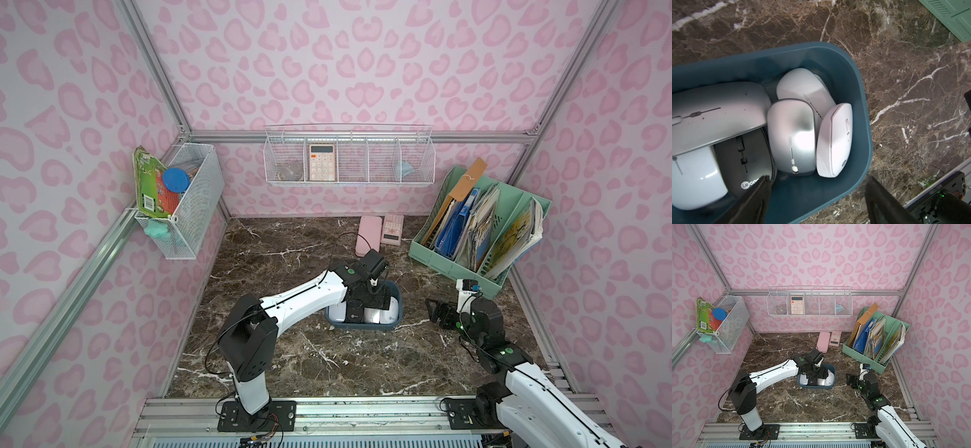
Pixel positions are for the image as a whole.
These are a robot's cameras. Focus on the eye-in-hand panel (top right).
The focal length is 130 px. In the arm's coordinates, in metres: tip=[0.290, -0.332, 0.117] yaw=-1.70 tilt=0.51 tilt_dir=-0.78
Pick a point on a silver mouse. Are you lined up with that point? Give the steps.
Silver mouse: pixel (793, 135)
Where the gripper would land: (801, 153)
Error right in the picture ≈ -0.010 m
Error up in the picture ≈ 0.021 m
Picture right, in the arm's axes = (cos(yaw), sin(yaw)) = (cos(-1.70), sin(-1.70)) = (-0.129, -0.992)
Picture up, in the arm's axes = (-sin(yaw), cos(yaw)) = (0.992, -0.129)
Move = error right · picture right + error up · picture up = -0.010 · (-0.129, -0.992) + 0.021 · (0.992, -0.129) = (0.022, 0.007) m
New position = tip + move = (0.290, -0.332) + (0.022, 0.007) = (0.312, -0.325) m
Length of the move = √(0.022² + 0.007²) = 0.023 m
Lined up (within 0.02 m)? 0.023 ≥ 0.02, so no
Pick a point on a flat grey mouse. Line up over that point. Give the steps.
Flat grey mouse: pixel (705, 118)
Where the gripper would land: (801, 153)
Error right in the picture ≈ -0.095 m
Error up in the picture ≈ 0.043 m
Picture right, in the arm's axes = (cos(yaw), sin(yaw)) = (cos(-1.70), sin(-1.70)) = (-0.129, -0.992)
Picture up, in the arm's axes = (-sin(yaw), cos(yaw)) = (0.992, -0.129)
Move = error right · picture right + error up · picture up = -0.095 · (-0.129, -0.992) + 0.043 · (0.992, -0.129) = (0.055, 0.089) m
New position = tip + move = (0.290, -0.332) + (0.055, 0.089) = (0.345, -0.243) m
Length of the move = √(0.055² + 0.089²) = 0.105 m
Lined up before moving (within 0.02 m)? 0.105 ≥ 0.02, so no
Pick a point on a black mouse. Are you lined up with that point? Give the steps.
Black mouse: pixel (746, 160)
Where the gripper would land: (801, 153)
Error right in the picture ≈ -0.063 m
Error up in the picture ≈ -0.007 m
Picture right, in the arm's axes = (cos(yaw), sin(yaw)) = (cos(-1.70), sin(-1.70)) = (-0.129, -0.992)
Picture up, in the arm's axes = (-sin(yaw), cos(yaw)) = (0.992, -0.129)
Move = error right · picture right + error up · picture up = -0.063 · (-0.129, -0.992) + (-0.007) · (0.992, -0.129) = (0.001, 0.063) m
New position = tip + move = (0.290, -0.332) + (0.001, 0.063) = (0.291, -0.269) m
Length of the move = √(0.001² + 0.063²) = 0.063 m
Lined up (within 0.02 m)? 0.063 ≥ 0.02, so no
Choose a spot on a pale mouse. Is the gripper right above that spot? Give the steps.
Pale mouse: pixel (835, 139)
Where the gripper would land: (801, 153)
Error right in the picture ≈ 0.034 m
Error up in the picture ≈ 0.019 m
Picture right, in the arm's axes = (cos(yaw), sin(yaw)) = (cos(-1.70), sin(-1.70)) = (-0.129, -0.992)
Picture up, in the arm's axes = (-sin(yaw), cos(yaw)) = (0.992, -0.129)
Move = error right · picture right + error up · picture up = 0.034 · (-0.129, -0.992) + 0.019 · (0.992, -0.129) = (0.014, -0.036) m
New position = tip + move = (0.290, -0.332) + (0.014, -0.036) = (0.304, -0.368) m
Length of the move = √(0.014² + (-0.036)²) = 0.039 m
Lined up (within 0.02 m)? 0.039 ≥ 0.02, so no
